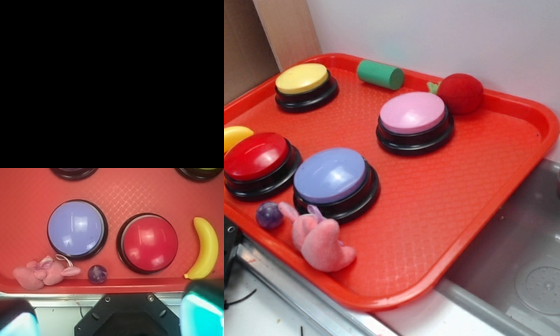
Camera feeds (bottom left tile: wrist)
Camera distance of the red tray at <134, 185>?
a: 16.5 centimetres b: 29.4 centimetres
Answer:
b: 29.4 centimetres
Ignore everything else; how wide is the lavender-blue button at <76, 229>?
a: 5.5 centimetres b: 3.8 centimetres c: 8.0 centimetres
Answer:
c: 8.0 centimetres
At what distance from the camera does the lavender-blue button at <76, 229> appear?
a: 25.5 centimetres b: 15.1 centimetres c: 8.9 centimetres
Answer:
a: 25.5 centimetres
